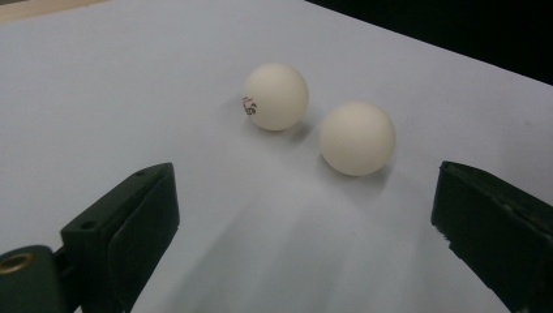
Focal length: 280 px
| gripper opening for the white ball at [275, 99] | 3.7cm |
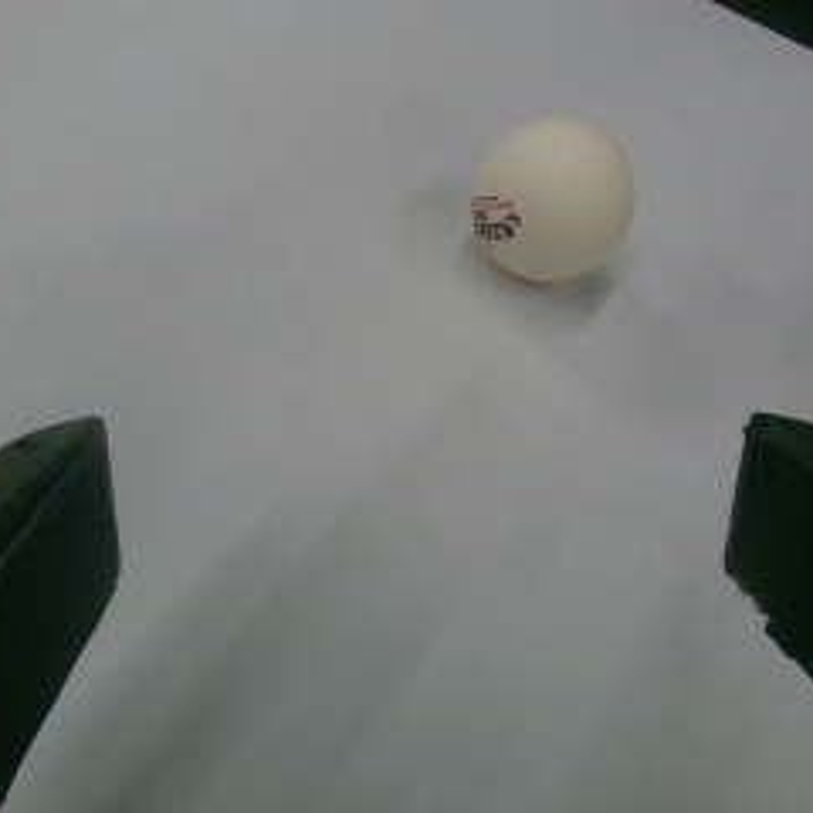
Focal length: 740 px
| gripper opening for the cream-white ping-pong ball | 3.8cm |
